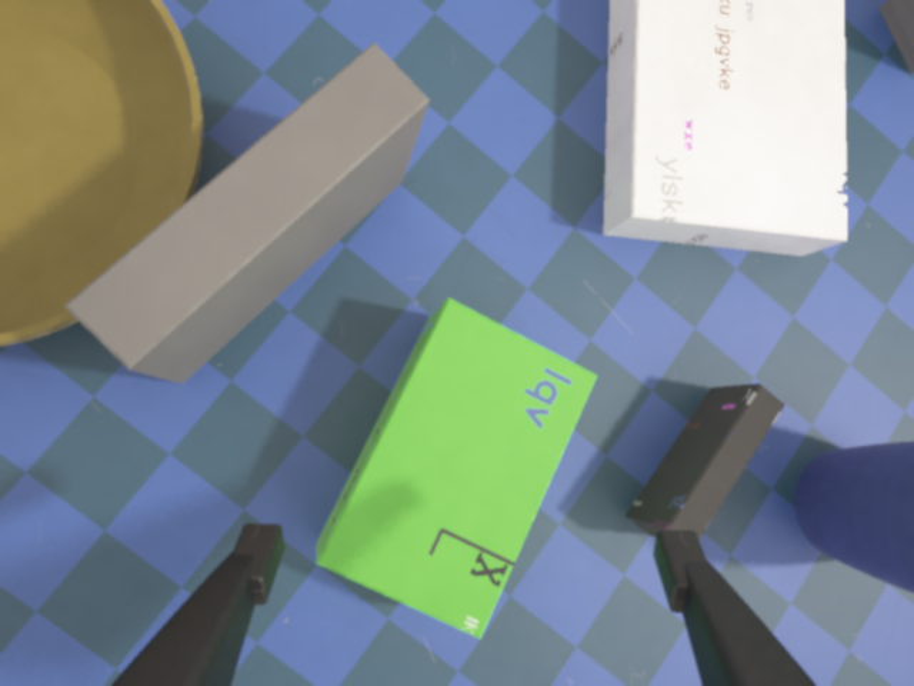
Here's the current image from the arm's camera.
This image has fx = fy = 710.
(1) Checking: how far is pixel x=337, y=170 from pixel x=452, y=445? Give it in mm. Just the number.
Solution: 84
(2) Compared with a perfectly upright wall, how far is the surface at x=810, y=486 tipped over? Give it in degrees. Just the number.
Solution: 8
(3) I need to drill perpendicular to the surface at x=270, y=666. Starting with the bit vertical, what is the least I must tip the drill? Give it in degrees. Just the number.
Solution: 0
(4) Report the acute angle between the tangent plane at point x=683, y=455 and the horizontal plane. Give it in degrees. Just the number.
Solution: 90
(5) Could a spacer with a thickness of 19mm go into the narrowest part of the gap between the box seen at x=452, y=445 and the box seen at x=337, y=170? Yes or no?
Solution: yes
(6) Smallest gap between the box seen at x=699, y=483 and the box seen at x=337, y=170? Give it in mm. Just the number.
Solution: 136
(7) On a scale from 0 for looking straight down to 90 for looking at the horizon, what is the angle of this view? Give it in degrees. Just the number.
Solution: 12
